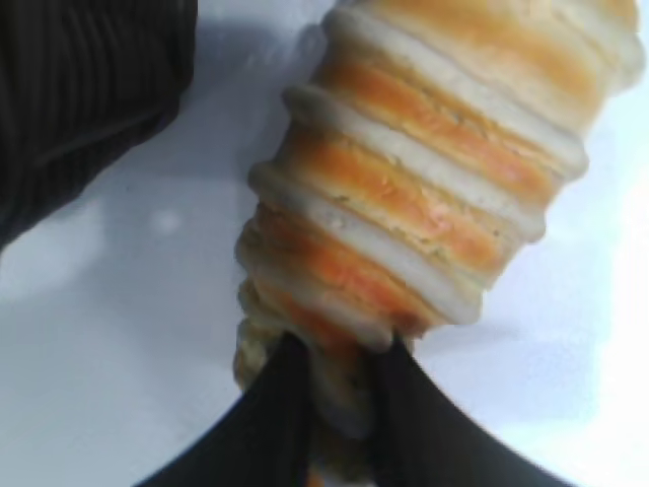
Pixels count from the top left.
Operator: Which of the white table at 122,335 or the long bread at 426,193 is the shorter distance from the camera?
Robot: The long bread.
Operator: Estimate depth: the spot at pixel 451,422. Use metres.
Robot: 0.08 metres.
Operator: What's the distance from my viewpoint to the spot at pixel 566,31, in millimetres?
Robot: 95 millimetres.
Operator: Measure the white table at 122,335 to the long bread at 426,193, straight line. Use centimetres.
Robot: 12 centimetres.
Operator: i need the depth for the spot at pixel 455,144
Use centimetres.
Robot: 9 centimetres.
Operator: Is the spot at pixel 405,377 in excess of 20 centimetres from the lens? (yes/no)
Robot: No.
